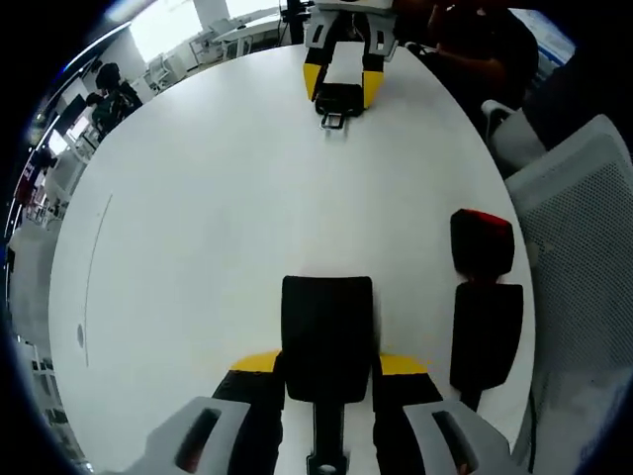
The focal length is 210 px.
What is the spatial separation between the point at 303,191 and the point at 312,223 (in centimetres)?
3.0

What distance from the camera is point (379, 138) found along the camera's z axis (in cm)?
17.7

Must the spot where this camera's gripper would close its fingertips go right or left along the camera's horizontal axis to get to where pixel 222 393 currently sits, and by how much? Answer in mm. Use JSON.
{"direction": "left", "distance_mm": 42}

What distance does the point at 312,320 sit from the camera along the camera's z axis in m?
0.100

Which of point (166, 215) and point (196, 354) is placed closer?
point (196, 354)

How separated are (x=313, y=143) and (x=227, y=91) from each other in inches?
8.94

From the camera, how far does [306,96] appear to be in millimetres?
209

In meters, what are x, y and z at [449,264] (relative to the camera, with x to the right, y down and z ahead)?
(0.092, 0.010, 0.136)

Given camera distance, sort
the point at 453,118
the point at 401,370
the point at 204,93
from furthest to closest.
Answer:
the point at 204,93 > the point at 453,118 > the point at 401,370

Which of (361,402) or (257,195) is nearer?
(361,402)

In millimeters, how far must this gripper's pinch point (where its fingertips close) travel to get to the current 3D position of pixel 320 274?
50

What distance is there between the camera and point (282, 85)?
226 mm

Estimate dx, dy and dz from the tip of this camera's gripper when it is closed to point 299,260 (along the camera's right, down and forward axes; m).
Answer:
(-0.022, -0.052, 0.029)

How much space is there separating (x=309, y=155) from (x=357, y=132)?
0.185ft

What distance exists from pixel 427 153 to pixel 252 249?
0.180 meters

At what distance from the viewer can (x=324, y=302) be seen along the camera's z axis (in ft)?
0.336

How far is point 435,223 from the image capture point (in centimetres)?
14.7

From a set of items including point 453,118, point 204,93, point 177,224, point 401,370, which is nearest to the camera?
point 401,370

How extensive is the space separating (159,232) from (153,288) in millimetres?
58

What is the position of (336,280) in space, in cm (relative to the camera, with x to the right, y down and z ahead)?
(0.6, 1.5, 10.5)

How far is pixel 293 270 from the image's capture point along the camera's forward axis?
14.3cm

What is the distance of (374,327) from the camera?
12.7 cm

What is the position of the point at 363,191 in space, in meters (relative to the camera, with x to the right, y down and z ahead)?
(0.030, -0.047, 0.159)

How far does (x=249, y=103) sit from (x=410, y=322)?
0.306m

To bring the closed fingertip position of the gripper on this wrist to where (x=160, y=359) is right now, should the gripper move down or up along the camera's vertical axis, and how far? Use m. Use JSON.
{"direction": "down", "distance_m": 0.039}

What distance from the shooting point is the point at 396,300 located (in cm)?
13.2

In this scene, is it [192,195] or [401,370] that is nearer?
[401,370]
